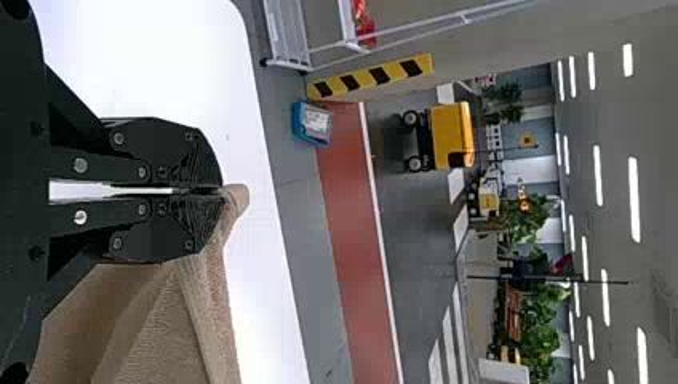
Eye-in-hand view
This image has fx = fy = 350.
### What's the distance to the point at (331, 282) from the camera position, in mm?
Estimated at 2313 millimeters.

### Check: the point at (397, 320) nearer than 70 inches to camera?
no

